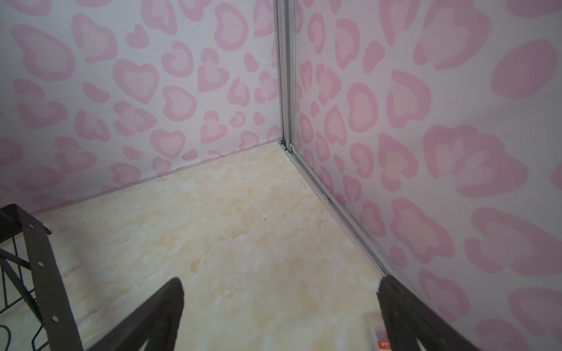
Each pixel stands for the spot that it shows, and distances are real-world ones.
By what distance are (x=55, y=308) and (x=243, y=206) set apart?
25.9 centimetres

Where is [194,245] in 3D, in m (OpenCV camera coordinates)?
(-0.142, 0.107, 0.329)

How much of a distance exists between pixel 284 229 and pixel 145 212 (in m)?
0.276

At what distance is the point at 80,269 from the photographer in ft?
1.009

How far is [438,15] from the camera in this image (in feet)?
0.609

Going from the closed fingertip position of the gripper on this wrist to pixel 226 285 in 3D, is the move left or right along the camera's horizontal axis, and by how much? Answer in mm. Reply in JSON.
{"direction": "left", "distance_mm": 75}

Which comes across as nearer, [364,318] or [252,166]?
[364,318]

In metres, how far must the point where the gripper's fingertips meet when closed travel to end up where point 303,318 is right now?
0.196

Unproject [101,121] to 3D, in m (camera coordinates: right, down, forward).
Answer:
(-0.350, -0.103, 0.386)

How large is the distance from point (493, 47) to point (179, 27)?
17.04 inches

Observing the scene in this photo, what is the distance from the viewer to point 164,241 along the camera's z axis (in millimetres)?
336

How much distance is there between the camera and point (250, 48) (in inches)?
16.43

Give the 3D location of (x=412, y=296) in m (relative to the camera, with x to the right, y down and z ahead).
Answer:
(0.051, 0.043, 0.075)

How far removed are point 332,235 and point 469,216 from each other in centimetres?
17.2

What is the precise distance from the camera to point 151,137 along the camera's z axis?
43.7 centimetres

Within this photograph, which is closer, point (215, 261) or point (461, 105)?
point (461, 105)

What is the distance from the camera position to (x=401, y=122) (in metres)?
0.251

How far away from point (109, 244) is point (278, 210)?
298 millimetres

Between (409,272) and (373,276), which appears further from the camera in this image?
(409,272)

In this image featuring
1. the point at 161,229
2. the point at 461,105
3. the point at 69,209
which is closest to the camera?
the point at 461,105

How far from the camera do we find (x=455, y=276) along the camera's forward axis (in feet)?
0.791

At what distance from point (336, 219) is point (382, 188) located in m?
0.094

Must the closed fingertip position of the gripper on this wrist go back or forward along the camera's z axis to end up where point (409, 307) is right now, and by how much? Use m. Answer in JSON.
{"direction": "back", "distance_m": 0.025}

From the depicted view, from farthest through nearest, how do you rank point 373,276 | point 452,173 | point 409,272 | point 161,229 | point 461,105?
point 161,229 → point 409,272 → point 373,276 → point 452,173 → point 461,105

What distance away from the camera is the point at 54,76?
328 mm

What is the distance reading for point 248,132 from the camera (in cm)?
52.5

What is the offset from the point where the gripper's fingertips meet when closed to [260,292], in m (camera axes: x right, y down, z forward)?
(-0.025, 0.100, 0.177)
